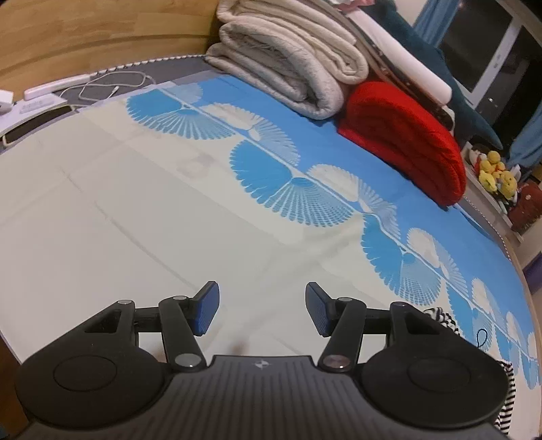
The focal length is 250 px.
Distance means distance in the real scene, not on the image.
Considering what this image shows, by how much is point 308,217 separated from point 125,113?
430mm

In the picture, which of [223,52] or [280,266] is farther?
[223,52]

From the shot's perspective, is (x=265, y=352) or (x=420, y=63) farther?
(x=420, y=63)

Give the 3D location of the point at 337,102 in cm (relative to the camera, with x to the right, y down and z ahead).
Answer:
(24.6, -40.5, 74.7)

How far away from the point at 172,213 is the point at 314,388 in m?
0.313

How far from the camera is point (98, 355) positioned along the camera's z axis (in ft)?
0.165

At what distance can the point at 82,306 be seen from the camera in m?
0.194

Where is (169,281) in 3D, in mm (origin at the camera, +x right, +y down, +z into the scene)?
(-108, 67, 260)

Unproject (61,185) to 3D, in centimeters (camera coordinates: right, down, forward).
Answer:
(-29.1, -5.1, 26.5)

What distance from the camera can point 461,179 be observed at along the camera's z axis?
708mm

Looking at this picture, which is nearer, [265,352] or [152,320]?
[152,320]

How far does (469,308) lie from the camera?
46.4cm

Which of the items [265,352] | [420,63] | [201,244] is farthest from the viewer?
[420,63]

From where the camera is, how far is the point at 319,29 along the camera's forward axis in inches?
25.65

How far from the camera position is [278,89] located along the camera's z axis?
2.555 feet

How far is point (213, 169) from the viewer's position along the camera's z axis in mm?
422

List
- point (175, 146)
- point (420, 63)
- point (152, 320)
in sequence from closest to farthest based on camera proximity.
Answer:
1. point (152, 320)
2. point (175, 146)
3. point (420, 63)

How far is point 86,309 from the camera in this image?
7.68 inches

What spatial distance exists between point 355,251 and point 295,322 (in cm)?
19.9

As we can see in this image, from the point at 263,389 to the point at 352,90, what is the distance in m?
0.948

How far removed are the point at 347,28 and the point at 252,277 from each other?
881 millimetres

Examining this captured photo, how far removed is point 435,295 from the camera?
44.1cm

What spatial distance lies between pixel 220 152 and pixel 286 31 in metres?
0.583
